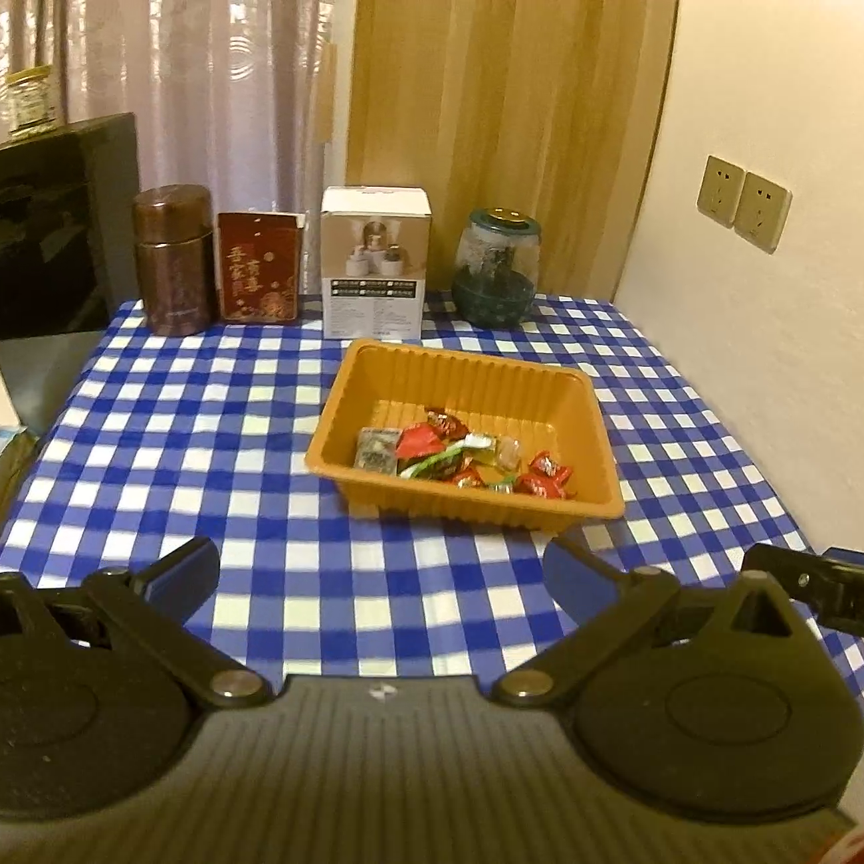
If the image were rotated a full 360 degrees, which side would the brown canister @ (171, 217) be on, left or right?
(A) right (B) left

B

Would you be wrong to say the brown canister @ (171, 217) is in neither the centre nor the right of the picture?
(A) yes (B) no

B

